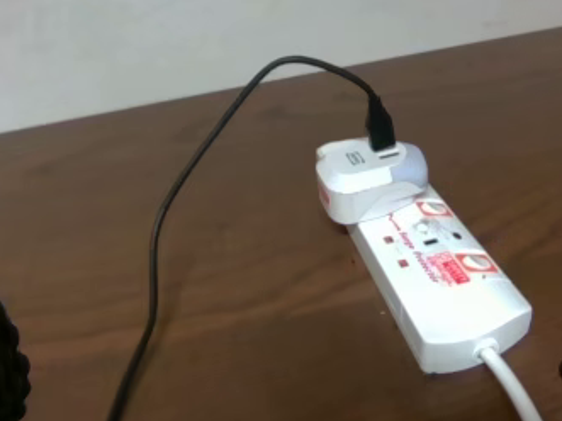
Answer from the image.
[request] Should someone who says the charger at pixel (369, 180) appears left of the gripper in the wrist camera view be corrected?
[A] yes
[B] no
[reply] [A]
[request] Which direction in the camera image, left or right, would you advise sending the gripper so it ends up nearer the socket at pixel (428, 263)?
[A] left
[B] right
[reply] [B]
